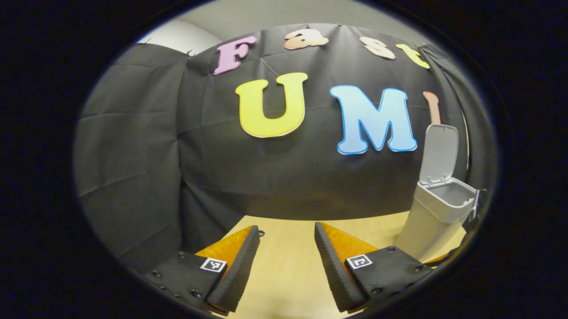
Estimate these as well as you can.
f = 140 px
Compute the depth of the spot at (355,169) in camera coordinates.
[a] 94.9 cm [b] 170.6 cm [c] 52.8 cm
c
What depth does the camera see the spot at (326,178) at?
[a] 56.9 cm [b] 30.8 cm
a
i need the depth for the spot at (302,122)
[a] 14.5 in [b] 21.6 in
b
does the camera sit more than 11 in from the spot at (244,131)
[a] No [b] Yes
b
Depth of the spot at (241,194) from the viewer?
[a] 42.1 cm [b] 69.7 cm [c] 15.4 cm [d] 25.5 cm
b
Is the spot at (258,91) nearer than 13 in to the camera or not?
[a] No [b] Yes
a
